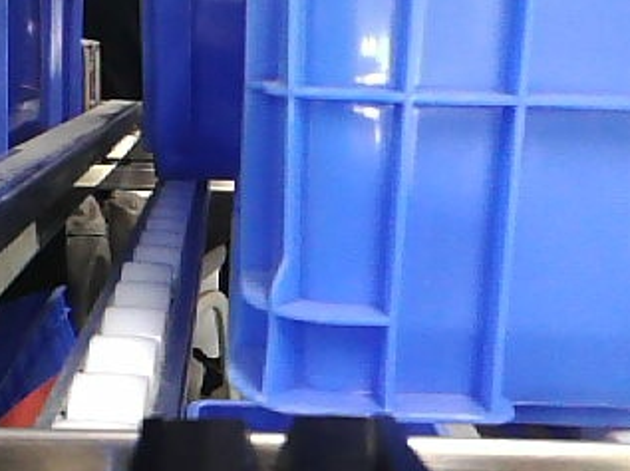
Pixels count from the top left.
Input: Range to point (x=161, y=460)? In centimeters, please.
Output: 10.0 centimeters
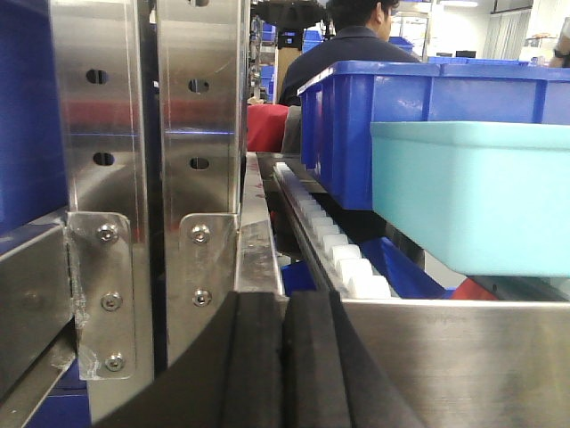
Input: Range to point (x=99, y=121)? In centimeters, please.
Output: 26.6 centimeters
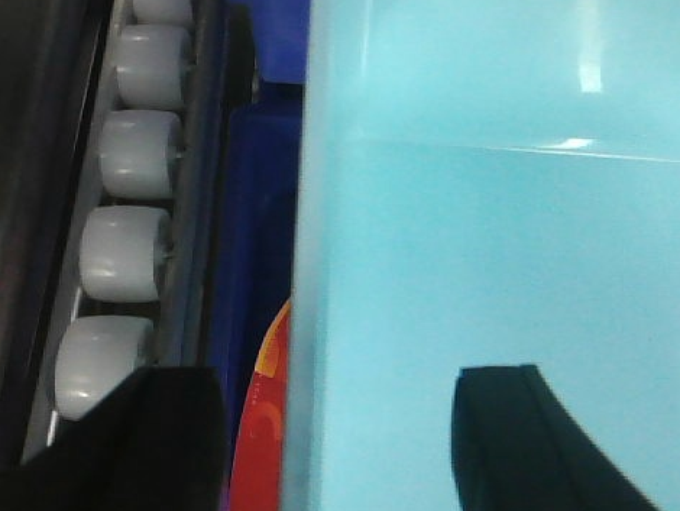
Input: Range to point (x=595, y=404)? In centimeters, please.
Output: 21.5 centimeters
